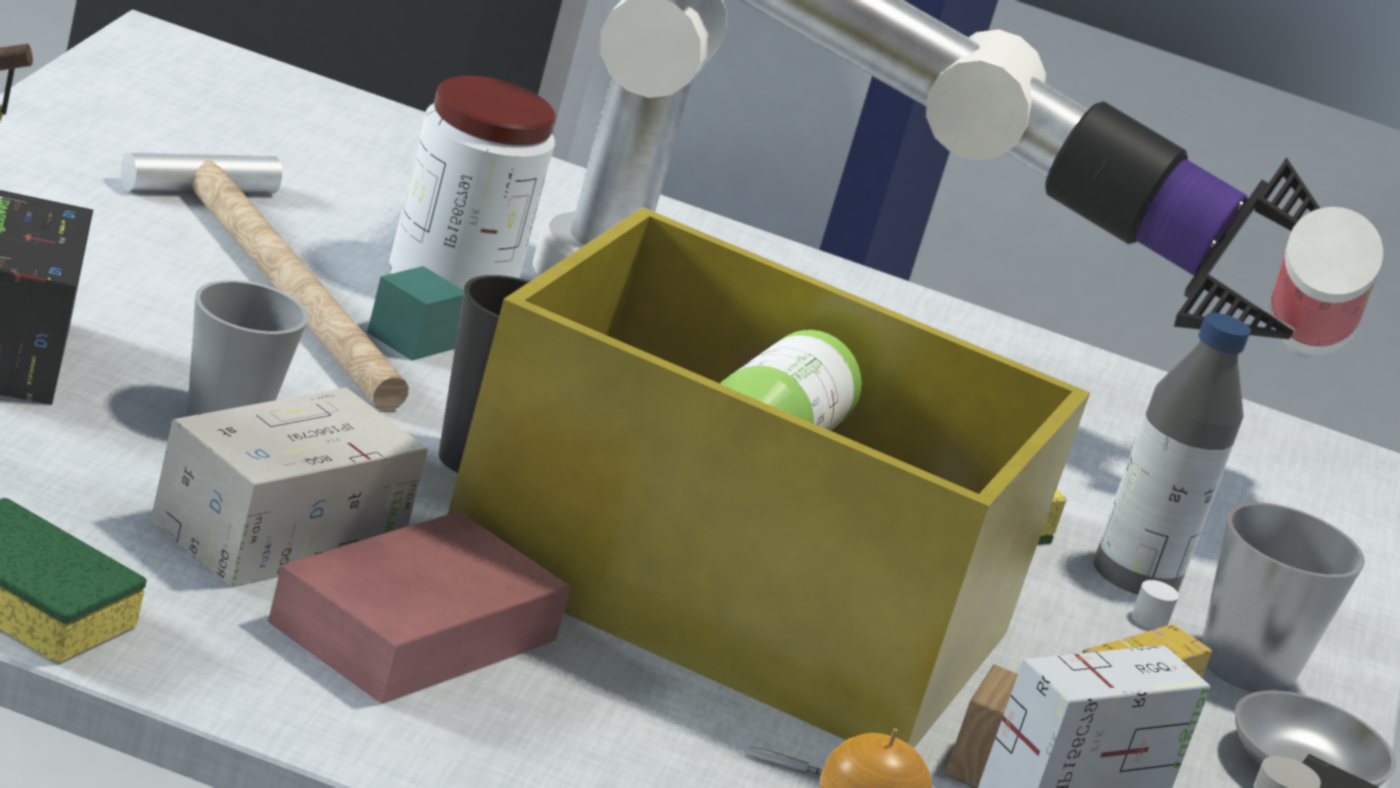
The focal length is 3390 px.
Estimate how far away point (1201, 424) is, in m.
2.124
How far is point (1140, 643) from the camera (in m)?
1.959
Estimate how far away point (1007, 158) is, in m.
5.676
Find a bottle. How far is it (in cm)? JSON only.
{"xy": [1176, 462], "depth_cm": 213.7}
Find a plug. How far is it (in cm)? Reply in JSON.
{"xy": [783, 760], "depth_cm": 186.8}
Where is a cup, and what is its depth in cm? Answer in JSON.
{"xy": [1275, 594], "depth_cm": 205.9}
